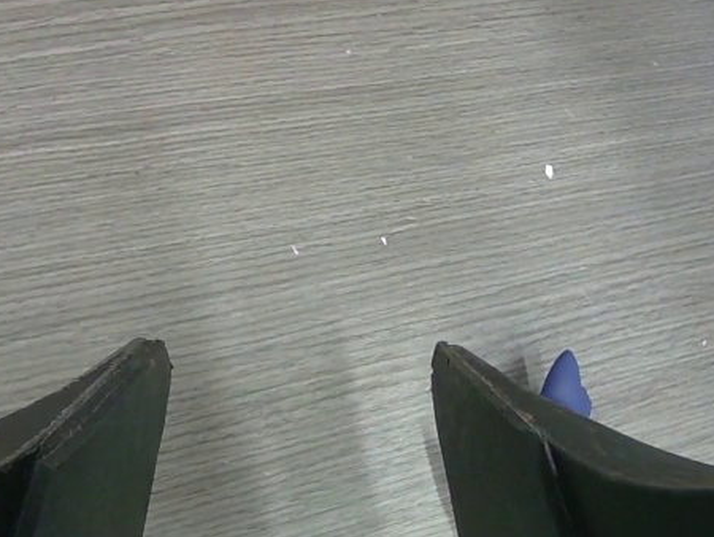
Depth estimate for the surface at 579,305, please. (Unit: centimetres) The depth is 25.5cm.
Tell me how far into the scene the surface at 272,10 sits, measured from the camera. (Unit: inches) 9.6in from the camera.
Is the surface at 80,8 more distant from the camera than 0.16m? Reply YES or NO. YES
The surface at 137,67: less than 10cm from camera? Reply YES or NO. NO
